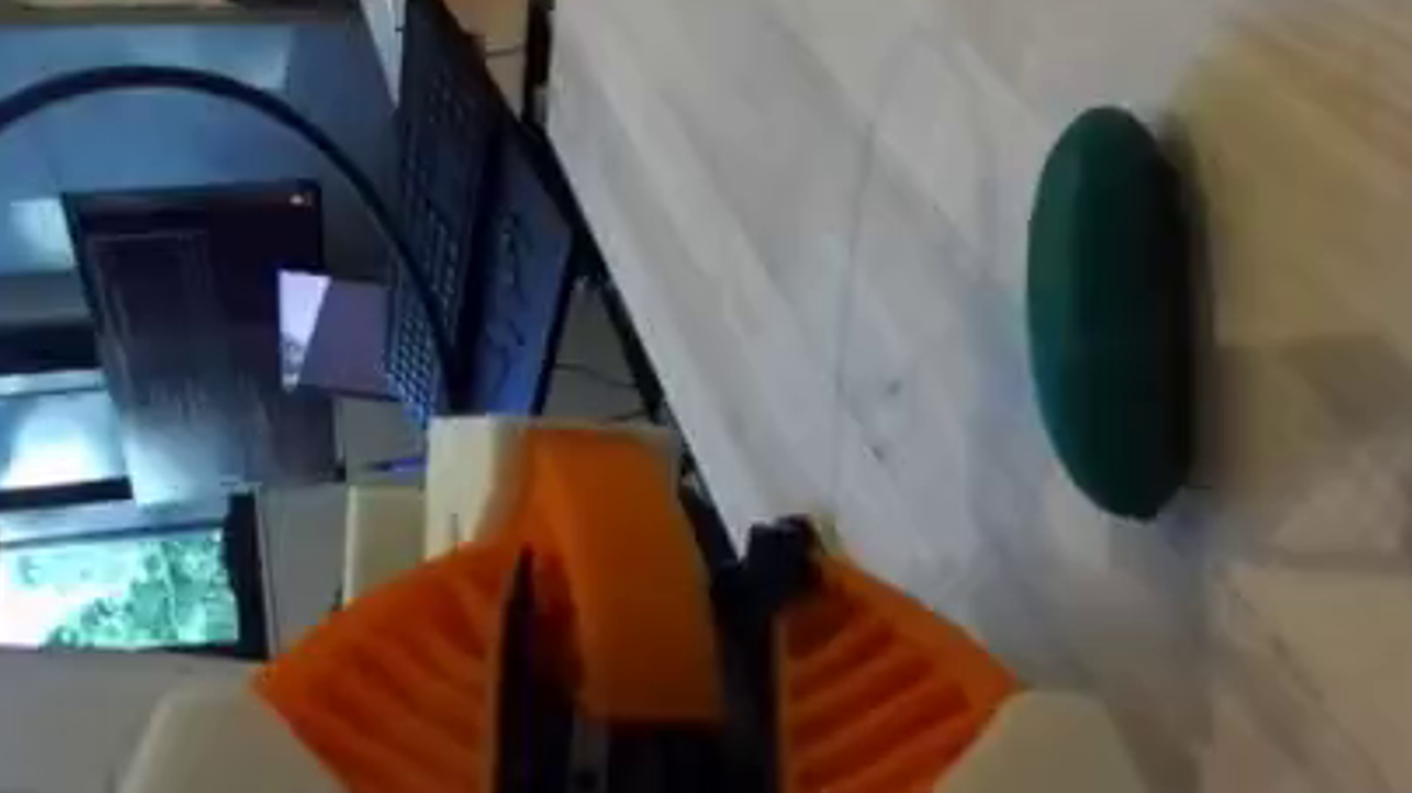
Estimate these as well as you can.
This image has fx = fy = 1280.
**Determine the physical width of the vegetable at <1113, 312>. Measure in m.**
0.038

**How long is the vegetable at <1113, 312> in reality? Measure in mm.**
90

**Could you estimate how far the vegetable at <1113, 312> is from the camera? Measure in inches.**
10.8

